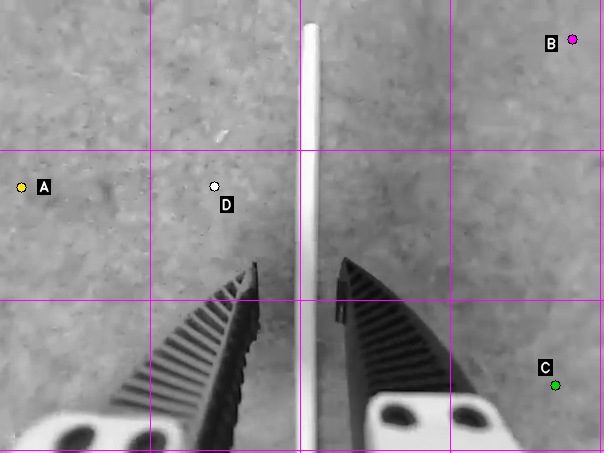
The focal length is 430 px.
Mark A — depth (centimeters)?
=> 13.3 centimeters
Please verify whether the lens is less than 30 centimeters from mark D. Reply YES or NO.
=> YES
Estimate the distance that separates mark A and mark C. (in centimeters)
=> 18.4 centimeters
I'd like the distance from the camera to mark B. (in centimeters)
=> 15.2 centimeters
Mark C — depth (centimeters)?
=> 14.3 centimeters
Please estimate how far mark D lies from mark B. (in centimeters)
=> 13.7 centimeters
